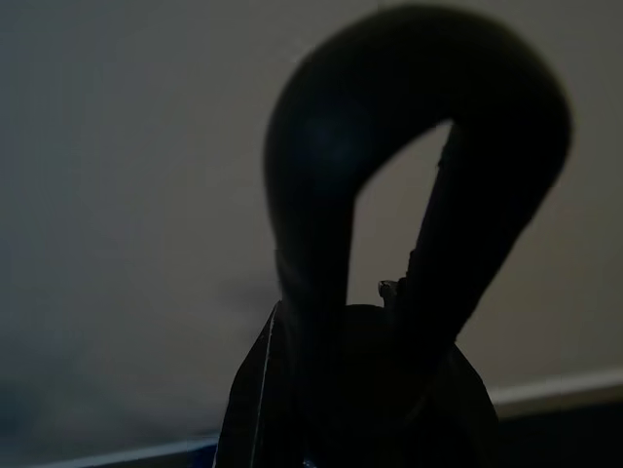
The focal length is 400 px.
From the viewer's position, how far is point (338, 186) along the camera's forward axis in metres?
0.08

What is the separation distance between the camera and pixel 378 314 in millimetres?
77

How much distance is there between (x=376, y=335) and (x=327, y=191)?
0.094 feet

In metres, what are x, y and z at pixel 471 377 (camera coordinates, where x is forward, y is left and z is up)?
(0.069, -0.028, -0.026)

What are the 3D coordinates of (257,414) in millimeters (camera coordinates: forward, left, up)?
(64, 9, -30)

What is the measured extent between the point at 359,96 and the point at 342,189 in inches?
0.71

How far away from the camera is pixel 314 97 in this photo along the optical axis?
7.7 cm

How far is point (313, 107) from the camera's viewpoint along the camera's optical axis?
7.5 cm

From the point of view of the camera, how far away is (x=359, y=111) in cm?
7.3

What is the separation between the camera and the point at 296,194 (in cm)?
8.0

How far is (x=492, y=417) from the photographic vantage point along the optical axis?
65 millimetres

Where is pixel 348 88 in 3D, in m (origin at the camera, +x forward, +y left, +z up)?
(0.075, -0.007, 0.027)

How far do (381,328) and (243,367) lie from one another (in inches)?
1.73

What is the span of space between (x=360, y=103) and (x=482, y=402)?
0.06 metres

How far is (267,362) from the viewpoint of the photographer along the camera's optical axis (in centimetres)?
7.2

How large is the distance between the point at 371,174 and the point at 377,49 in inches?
0.99

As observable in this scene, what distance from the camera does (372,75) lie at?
0.07 metres

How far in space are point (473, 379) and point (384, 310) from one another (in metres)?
0.02
